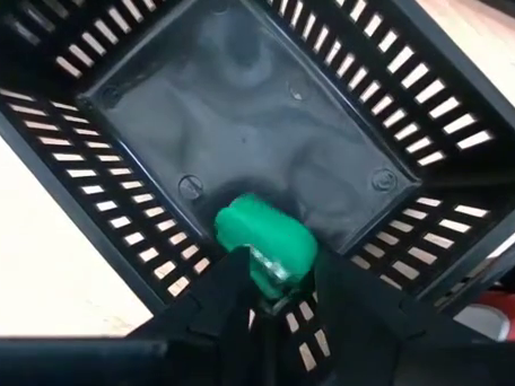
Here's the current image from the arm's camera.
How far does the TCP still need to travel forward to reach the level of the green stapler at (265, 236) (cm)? 1.9
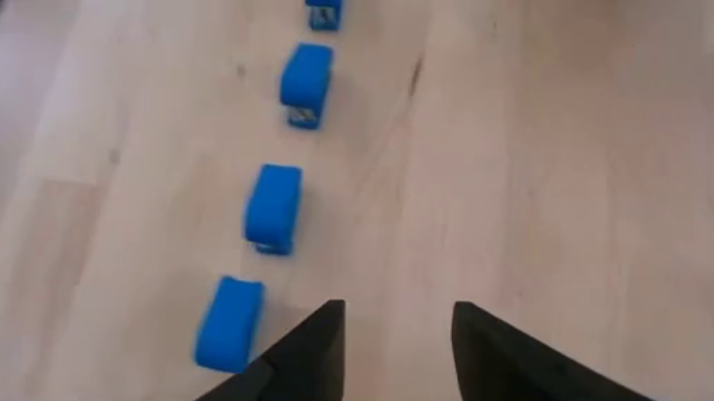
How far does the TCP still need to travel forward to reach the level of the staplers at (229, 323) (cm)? 5.8
